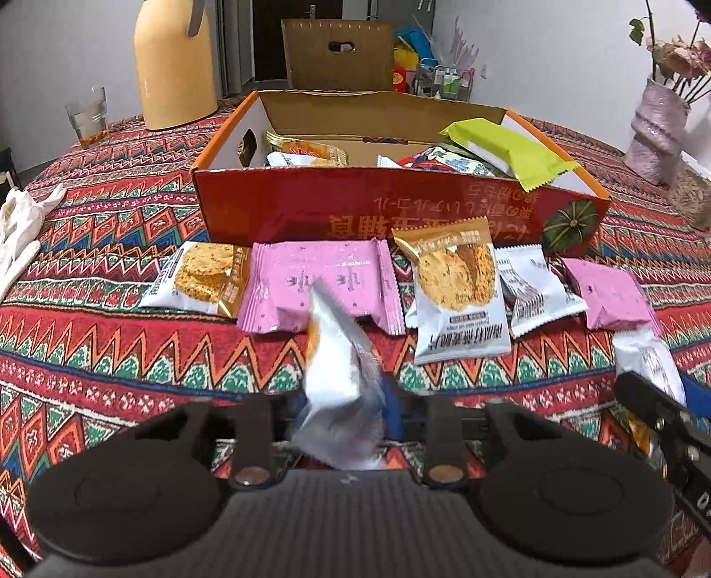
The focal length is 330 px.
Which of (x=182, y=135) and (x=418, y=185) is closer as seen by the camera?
(x=418, y=185)

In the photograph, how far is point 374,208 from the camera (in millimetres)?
212

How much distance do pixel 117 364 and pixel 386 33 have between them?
1.25m

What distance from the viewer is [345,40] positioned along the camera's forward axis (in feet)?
2.91

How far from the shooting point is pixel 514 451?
64mm

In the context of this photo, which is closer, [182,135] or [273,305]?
[273,305]

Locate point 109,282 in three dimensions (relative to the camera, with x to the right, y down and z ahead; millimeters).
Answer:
(-188, -12, 209)

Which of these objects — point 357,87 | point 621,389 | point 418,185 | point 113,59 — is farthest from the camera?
point 113,59

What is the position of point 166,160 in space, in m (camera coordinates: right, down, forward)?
(-0.237, -0.176, 0.355)

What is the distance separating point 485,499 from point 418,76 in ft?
7.59

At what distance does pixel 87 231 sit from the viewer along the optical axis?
0.25 meters

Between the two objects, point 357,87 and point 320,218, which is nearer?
point 320,218

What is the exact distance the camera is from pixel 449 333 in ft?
0.57

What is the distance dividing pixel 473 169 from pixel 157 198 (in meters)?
0.30

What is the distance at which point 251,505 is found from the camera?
0.162 ft

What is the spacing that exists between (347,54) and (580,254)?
3.454ft

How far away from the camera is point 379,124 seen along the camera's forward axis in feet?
1.24

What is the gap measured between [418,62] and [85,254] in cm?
257.7

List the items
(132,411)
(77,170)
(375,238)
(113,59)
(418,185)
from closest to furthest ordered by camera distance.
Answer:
1. (132,411)
2. (418,185)
3. (375,238)
4. (77,170)
5. (113,59)

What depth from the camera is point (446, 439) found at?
7.5 cm

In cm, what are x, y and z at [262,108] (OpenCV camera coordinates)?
(-10.4, -22.3, 33.9)

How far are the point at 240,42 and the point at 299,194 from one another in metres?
4.32

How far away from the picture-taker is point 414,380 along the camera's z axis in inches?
6.88
